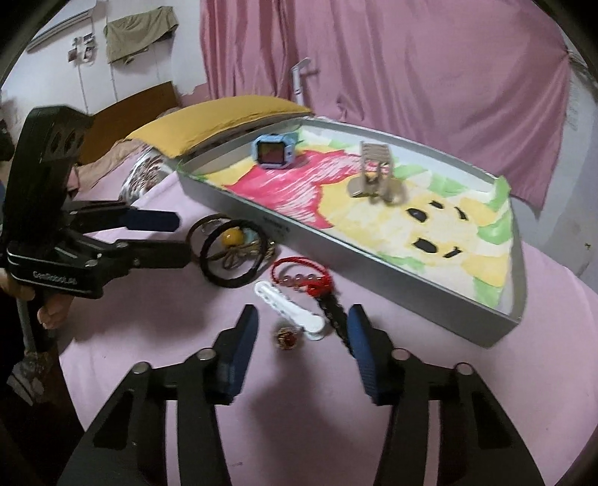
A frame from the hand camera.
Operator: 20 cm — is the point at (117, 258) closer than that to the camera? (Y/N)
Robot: Y
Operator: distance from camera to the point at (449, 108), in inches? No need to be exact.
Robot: 31
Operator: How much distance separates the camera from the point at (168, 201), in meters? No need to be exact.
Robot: 0.25
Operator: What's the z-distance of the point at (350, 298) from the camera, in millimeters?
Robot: 152
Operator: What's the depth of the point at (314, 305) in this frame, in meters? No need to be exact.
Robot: 0.15
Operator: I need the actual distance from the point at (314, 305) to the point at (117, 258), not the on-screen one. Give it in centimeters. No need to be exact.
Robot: 13
